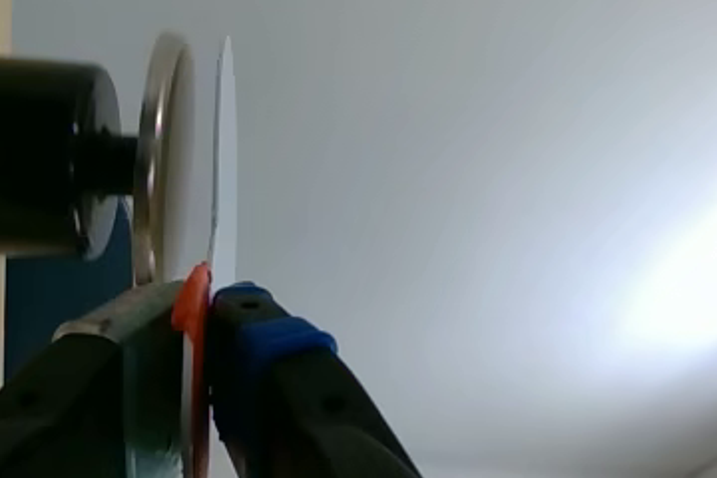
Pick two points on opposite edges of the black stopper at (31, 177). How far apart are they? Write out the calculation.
True size ≈ 3.4 cm
Endpoints: (31, 60), (31, 253)
Size in pixels = 253 − 60 = 193 px
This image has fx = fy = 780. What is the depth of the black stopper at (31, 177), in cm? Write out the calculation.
Distance from the camera = focal length × true size / size in pixels = 780 × 3.4 / 193 = 13.7 cm
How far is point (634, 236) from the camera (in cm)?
163.0
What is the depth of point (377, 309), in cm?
190.3
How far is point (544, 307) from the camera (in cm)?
187.8
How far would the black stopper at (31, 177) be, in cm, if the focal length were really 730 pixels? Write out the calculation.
Distance from the camera = focal length × true size / size in pixels = 730 × 3.4 / 193 = 12.9 cm
